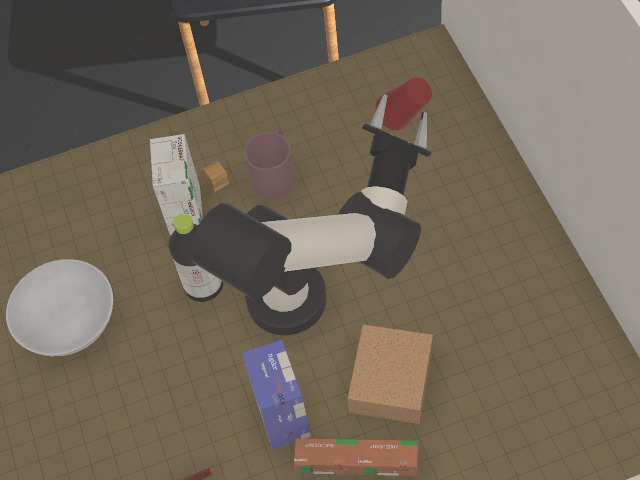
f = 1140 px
Measure the surface at [259, 392] to the surface at [555, 441], straight line. (in m) Roughly is fine. Number only. Answer: 0.5
Measure the surface at [543, 279] to the cup at pixel [405, 103], straight line. (in m) Roughly is fine. Number only. Answer: 0.4
Measure the box at pixel [277, 394] to the block at pixel [216, 176], straight line. (in m) Roughly is fine. Number only. Answer: 0.5
Measure the surface at [323, 288] to the surface at [348, 455], straight line. (in m) Roughly is fine. Number only. Answer: 0.3
Measure the surface at [240, 410] to the surface at [483, 393], straight line. (in m) Roughly is fine. Number only. Answer: 0.4
Between the block at pixel [216, 176] and the box at pixel [277, 394], what's closest to the camera? Answer: box
What distance is the surface at [240, 410] from the camera at (m)? Roughly is fine. Number only. Answer: 1.9
distance camera the cup at pixel [405, 103]
(in m) Roughly is fine. Number only. Answer: 1.9
